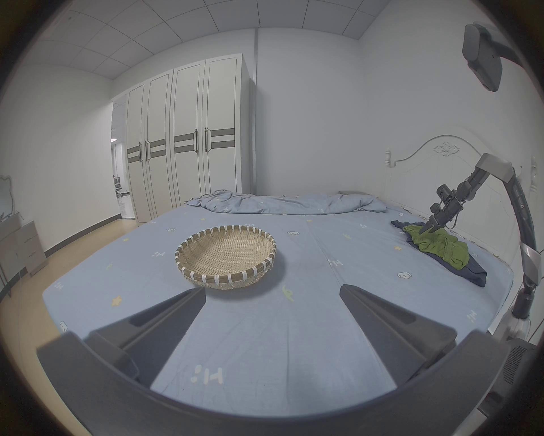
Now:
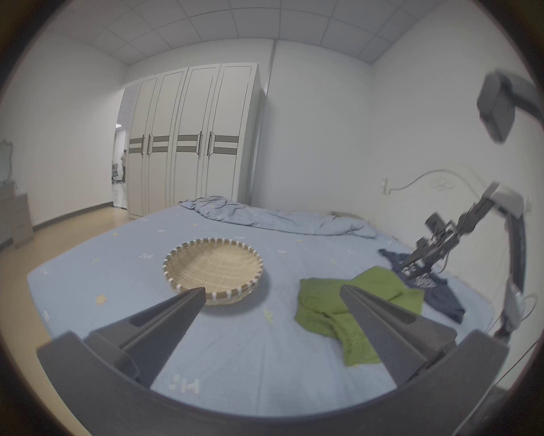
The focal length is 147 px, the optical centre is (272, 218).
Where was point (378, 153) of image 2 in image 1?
[378, 127]
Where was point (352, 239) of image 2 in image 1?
[363, 214]
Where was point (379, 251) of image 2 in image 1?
[392, 223]
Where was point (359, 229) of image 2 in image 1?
[368, 204]
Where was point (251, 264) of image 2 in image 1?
[264, 247]
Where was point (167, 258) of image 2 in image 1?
[179, 250]
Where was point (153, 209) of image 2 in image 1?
[161, 213]
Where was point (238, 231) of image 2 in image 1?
[247, 219]
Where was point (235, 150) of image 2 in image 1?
[232, 142]
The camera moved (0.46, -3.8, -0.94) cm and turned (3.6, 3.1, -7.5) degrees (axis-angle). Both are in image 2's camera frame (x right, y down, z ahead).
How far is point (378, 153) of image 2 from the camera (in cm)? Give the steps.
Same point in image 1: (378, 127)
Lens distortion: too large to triangulate
Depth ≈ 149.9 cm
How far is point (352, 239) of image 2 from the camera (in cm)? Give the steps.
Same point in image 1: (363, 214)
Lens distortion: too large to triangulate
Depth ≈ 96.9 cm
